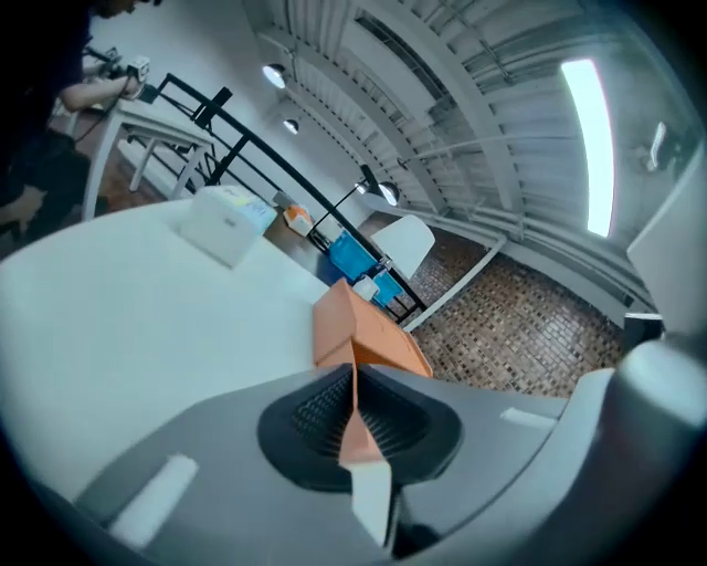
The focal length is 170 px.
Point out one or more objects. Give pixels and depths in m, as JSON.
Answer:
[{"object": "orange box", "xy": [370, 342], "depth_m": 0.220}]

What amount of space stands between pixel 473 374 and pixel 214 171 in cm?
337.8

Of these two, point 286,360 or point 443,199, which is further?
point 443,199

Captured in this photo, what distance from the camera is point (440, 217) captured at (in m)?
3.408

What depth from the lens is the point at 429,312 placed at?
229.3cm

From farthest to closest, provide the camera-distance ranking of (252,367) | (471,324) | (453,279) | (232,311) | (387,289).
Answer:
1. (453,279)
2. (471,324)
3. (387,289)
4. (232,311)
5. (252,367)

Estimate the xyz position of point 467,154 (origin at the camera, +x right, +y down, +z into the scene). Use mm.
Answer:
(1757, -2000, 1917)

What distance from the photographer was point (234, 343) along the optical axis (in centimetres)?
14.0

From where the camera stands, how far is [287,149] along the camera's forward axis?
4.004m

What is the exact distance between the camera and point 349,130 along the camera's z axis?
3860 mm

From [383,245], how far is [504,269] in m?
2.431

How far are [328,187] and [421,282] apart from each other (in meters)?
4.055

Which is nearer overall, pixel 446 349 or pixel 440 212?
pixel 446 349

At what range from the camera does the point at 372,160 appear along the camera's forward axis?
4280mm

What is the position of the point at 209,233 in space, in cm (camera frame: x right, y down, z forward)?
(-19.0, -6.3, 17.2)

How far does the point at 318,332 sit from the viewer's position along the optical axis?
244 millimetres

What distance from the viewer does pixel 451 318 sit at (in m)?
2.050

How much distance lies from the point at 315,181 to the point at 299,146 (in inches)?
47.30
